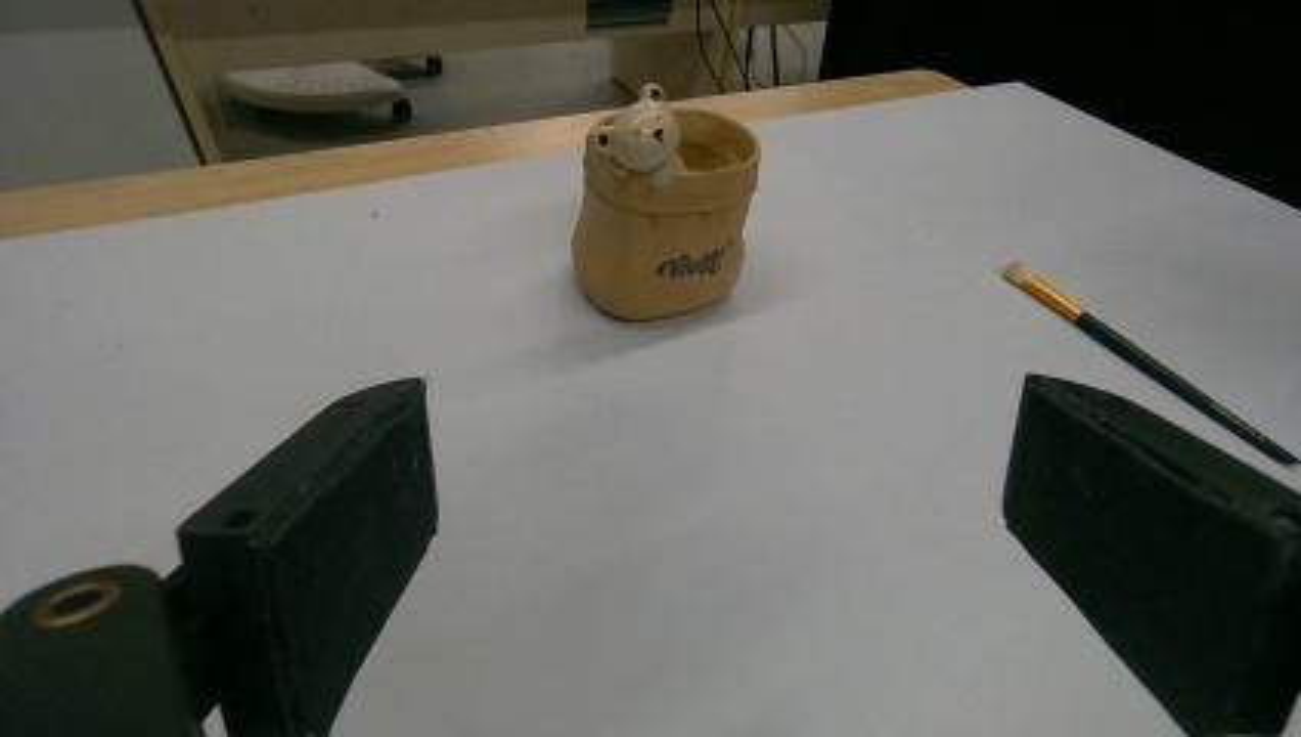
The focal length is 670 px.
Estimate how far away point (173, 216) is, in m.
0.354
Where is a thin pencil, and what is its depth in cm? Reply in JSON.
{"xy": [1041, 290], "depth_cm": 36.3}
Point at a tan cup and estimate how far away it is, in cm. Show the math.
Location: (658, 244)
Endpoints: (583, 202), (741, 226)
Size in pixels = √((741 − 583)² + (226 − 202)²) = 160 px
Real size ≈ 7.2 cm
Distance = focal length × real size ÷ size in pixels = 670 × 7.2 ÷ 160 = 30.1 cm
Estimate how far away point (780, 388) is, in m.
0.297
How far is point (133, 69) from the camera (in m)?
1.103
